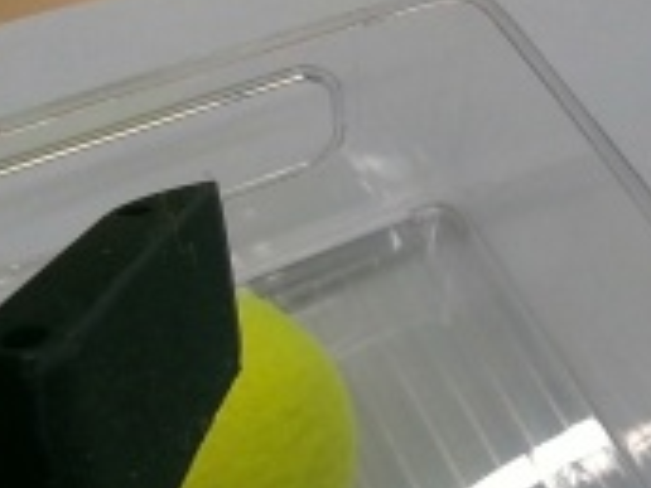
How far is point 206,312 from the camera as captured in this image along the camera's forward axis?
0.328 ft

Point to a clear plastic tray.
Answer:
(592, 474)

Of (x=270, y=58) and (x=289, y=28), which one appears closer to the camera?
(x=270, y=58)

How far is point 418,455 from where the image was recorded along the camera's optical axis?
0.199 m

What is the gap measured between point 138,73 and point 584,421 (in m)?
0.178

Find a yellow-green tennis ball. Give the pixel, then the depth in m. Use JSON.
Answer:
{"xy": [240, 482], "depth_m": 0.159}

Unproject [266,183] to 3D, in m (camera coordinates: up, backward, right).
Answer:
(0.017, -0.251, -0.016)

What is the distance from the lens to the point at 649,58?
27.4 cm

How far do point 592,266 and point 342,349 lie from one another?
0.074 m

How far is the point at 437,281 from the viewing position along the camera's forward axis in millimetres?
227

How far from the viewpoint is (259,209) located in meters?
0.246

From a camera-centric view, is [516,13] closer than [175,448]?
No

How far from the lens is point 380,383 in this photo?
0.693ft

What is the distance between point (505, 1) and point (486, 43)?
0.082ft

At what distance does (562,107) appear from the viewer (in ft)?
0.860

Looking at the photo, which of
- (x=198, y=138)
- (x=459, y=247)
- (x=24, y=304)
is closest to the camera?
(x=24, y=304)

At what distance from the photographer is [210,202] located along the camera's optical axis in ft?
0.334

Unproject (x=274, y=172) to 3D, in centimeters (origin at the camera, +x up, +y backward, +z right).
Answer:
(2.1, -25.4, -1.4)

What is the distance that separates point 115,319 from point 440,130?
0.192 meters
